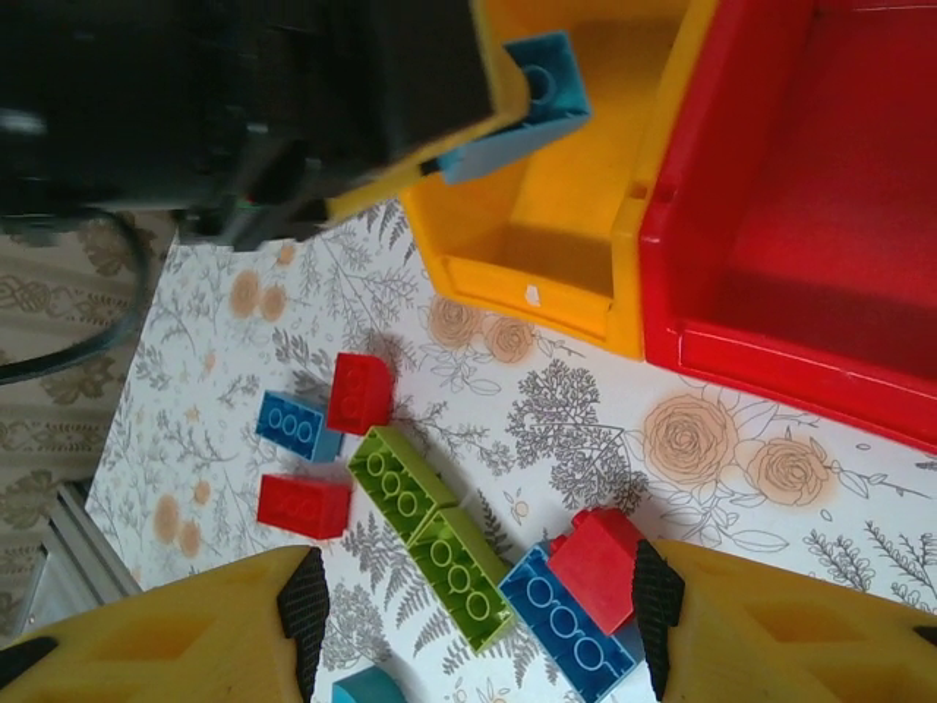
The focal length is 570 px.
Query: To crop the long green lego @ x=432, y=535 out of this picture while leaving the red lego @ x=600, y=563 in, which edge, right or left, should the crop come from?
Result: left
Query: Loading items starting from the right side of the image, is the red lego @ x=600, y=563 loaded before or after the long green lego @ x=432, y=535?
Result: before
